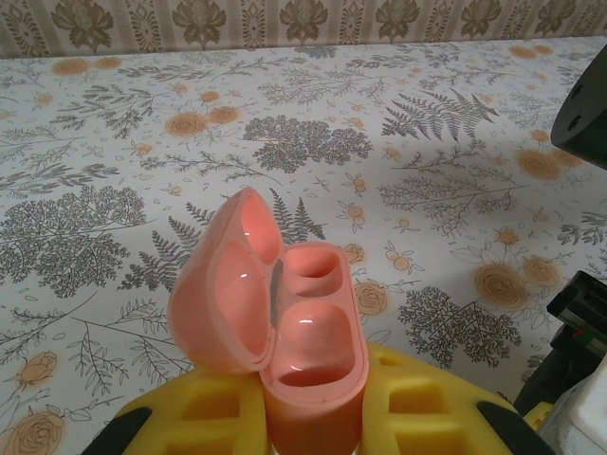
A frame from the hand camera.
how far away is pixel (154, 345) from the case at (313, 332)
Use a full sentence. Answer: The distance of the case at (313, 332) from pixel (154, 345) is about 19.4 cm.
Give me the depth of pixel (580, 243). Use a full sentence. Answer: Pixel (580, 243) lies at roughly 31.9 cm from the camera.
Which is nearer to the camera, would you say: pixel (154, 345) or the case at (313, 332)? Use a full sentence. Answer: Measured from the camera, the closer of pixel (154, 345) and the case at (313, 332) is the case at (313, 332).
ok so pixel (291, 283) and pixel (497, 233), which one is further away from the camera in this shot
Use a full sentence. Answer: Of pixel (291, 283) and pixel (497, 233), the one farther from the camera is pixel (497, 233).
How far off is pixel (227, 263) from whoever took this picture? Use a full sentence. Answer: Pixel (227, 263) lies at roughly 7.5 cm from the camera.
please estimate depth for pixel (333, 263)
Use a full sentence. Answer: The range from the camera to pixel (333, 263) is 10.3 cm.
